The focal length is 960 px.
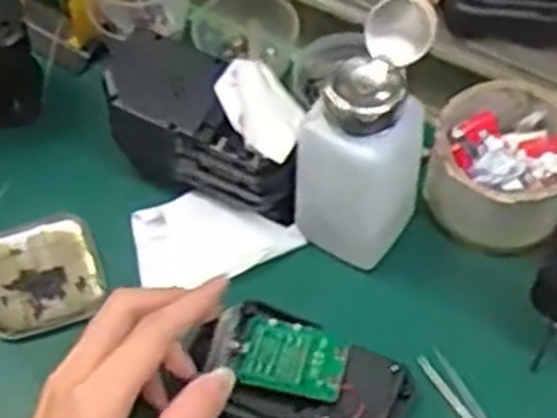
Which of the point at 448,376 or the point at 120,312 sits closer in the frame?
the point at 120,312

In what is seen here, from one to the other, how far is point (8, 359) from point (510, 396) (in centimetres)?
27.4

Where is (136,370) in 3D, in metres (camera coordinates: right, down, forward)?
(-0.065, 0.074, 0.434)

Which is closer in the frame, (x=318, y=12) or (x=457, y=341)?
(x=457, y=341)

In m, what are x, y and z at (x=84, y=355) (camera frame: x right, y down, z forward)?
(-0.089, 0.068, 0.434)

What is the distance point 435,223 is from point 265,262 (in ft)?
0.336

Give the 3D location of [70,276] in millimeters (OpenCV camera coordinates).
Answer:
(-122, 40, 552)

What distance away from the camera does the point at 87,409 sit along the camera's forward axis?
0.421 m

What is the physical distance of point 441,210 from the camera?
1.797ft

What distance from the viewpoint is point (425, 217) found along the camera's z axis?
568 millimetres

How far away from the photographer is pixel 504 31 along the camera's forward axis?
577 mm

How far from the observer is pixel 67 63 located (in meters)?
0.651

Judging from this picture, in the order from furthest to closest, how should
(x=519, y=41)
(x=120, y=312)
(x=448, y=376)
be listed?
(x=519, y=41) → (x=448, y=376) → (x=120, y=312)

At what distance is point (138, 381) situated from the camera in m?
0.433

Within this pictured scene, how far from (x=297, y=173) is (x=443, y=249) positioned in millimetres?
104

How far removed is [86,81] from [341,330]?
0.788ft

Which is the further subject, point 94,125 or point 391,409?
point 94,125

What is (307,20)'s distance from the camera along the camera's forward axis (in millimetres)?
609

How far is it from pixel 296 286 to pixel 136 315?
0.117 metres

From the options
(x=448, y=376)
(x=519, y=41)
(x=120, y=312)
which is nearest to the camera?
(x=120, y=312)

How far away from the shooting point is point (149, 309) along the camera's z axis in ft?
1.491

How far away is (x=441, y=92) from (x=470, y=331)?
5.67 inches

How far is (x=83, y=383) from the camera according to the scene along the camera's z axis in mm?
426
